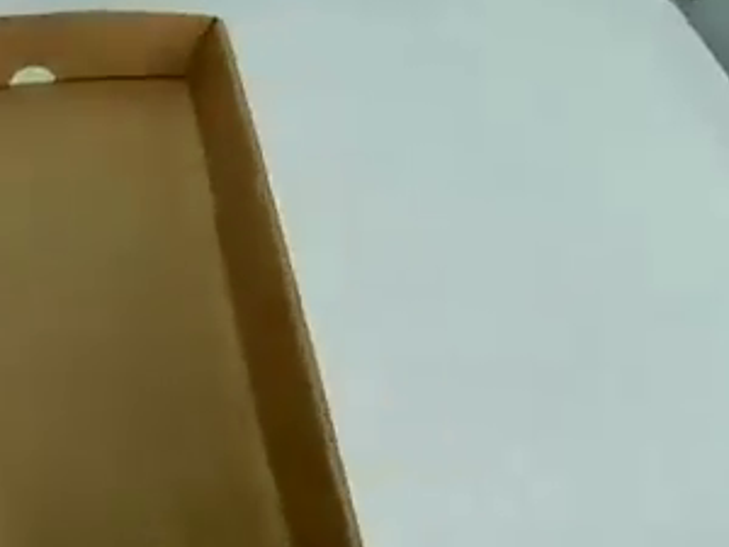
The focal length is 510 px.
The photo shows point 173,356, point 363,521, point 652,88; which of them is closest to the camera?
point 173,356

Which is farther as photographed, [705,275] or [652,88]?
[652,88]

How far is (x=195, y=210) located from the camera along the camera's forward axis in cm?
20.4

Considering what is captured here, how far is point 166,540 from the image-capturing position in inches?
5.82

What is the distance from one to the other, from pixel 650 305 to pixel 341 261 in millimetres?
216

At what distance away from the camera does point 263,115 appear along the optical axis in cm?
29.0

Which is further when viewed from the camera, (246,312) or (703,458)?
(703,458)

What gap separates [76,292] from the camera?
16.9 centimetres

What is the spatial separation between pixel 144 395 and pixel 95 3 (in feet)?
1.005

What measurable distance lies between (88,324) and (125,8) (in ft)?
0.866

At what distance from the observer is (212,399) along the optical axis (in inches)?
6.92

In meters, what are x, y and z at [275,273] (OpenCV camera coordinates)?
(-0.031, 0.000, 0.178)

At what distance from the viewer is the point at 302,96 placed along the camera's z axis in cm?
30.4

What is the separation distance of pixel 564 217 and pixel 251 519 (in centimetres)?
26.3

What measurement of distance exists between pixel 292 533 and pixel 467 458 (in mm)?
109

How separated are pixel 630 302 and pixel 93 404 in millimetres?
313

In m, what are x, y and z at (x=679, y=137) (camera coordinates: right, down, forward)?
(0.300, -0.136, 0.408)

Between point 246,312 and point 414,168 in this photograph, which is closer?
point 246,312

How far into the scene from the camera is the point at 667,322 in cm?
31.4

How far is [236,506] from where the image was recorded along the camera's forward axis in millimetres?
163

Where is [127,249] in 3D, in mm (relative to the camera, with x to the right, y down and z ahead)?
(-91, -11, 185)

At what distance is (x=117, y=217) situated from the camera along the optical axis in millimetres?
188

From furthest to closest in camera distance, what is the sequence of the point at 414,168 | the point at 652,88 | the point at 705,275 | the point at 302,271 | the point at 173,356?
1. the point at 652,88
2. the point at 705,275
3. the point at 414,168
4. the point at 302,271
5. the point at 173,356
